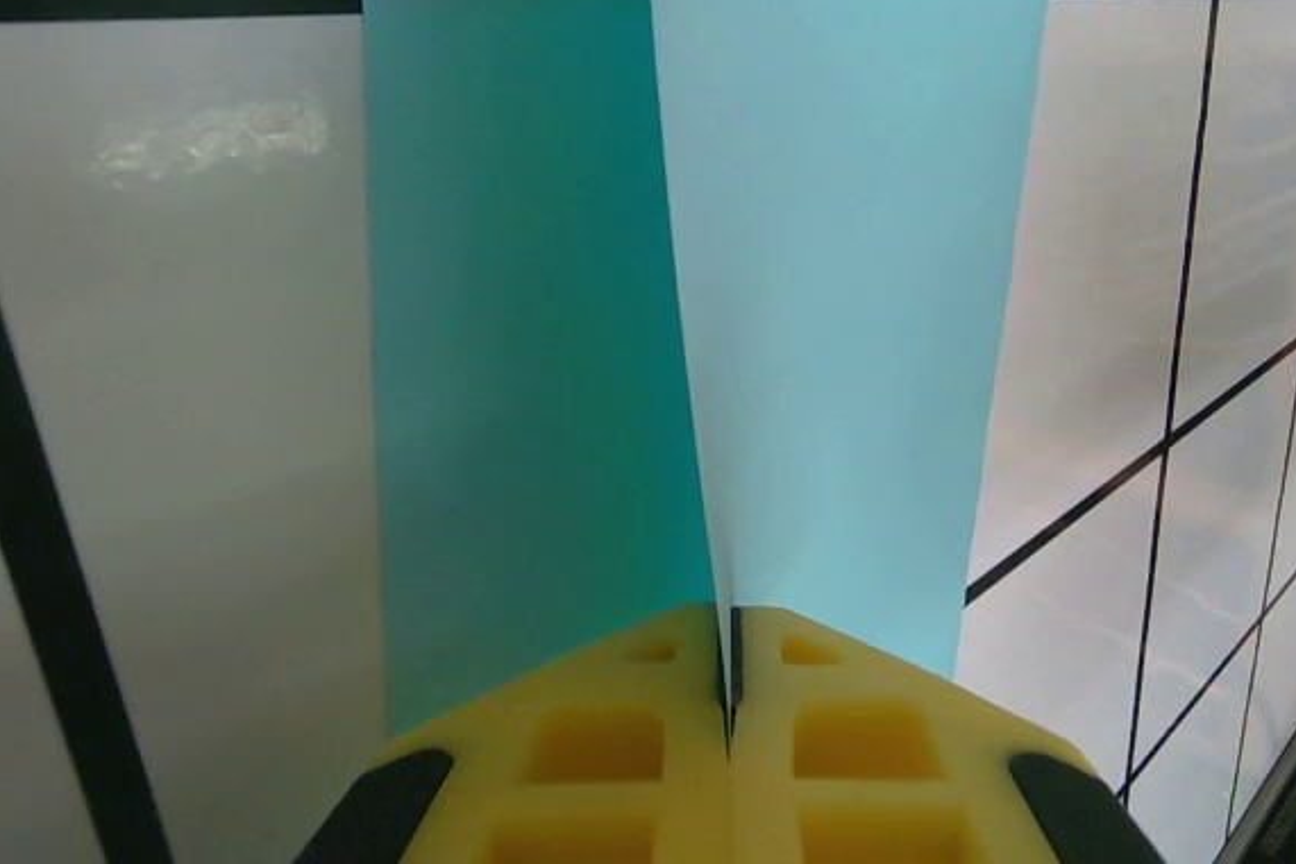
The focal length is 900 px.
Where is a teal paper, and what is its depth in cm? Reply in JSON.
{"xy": [536, 456], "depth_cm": 8.7}
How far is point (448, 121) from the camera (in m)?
0.075
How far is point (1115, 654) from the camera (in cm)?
21.3
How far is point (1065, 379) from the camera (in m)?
0.165
